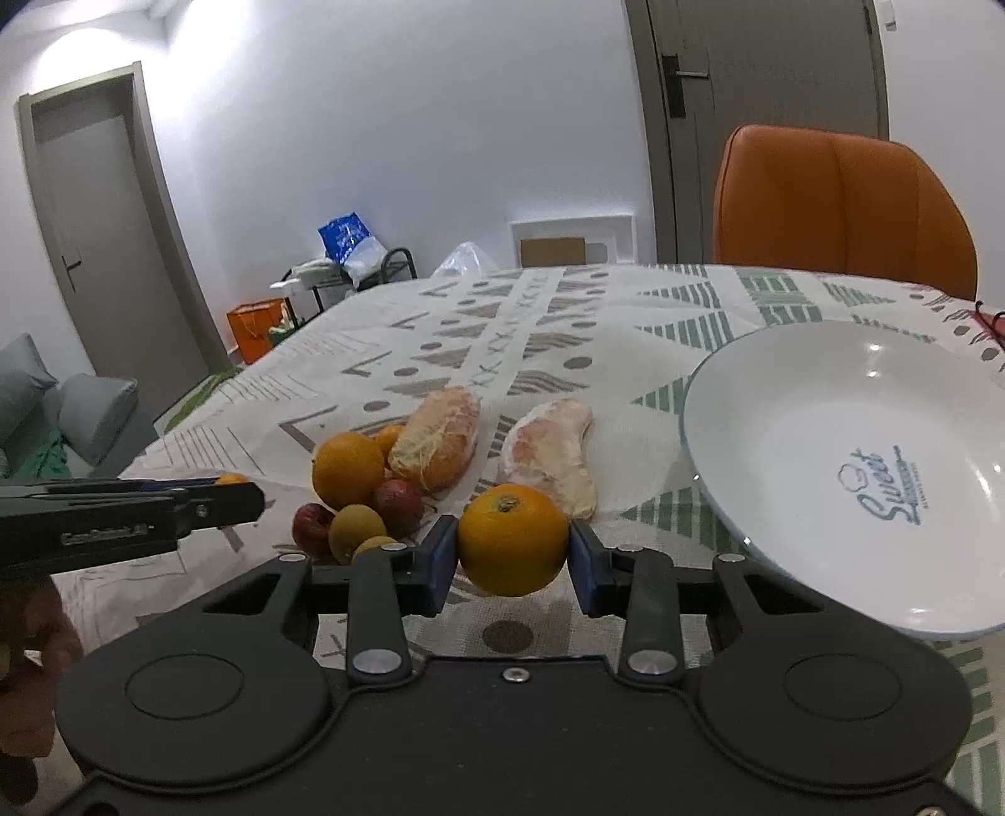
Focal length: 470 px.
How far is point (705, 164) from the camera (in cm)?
130.9
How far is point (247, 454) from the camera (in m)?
0.282
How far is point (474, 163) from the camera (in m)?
1.558
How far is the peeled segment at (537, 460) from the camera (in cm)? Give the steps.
Actual size ≈ 4.1 cm
Endpoints: (500, 463), (585, 458)
Apparent size = √((585 - 500)² + (463 - 458)²) = 85 px
Depth = focal length × actual size / apparent size = 470 × 4.1 / 85 = 22.7 cm
